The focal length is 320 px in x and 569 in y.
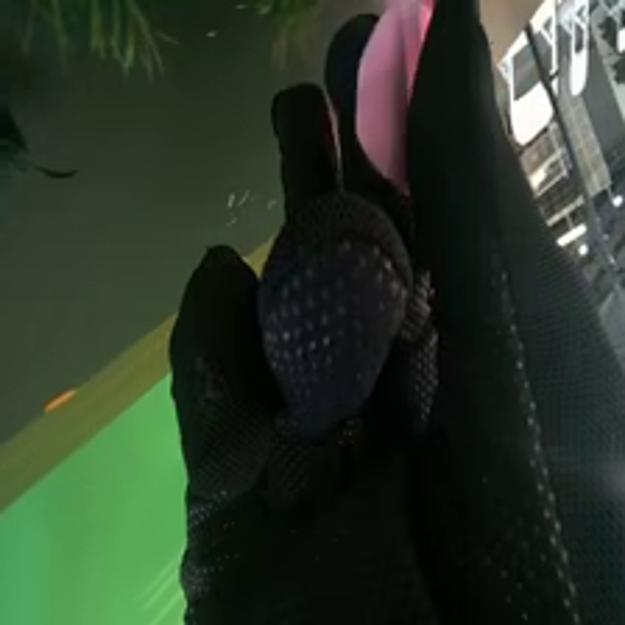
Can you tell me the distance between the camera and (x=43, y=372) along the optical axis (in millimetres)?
180

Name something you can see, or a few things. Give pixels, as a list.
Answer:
- pink petal (383, 104)
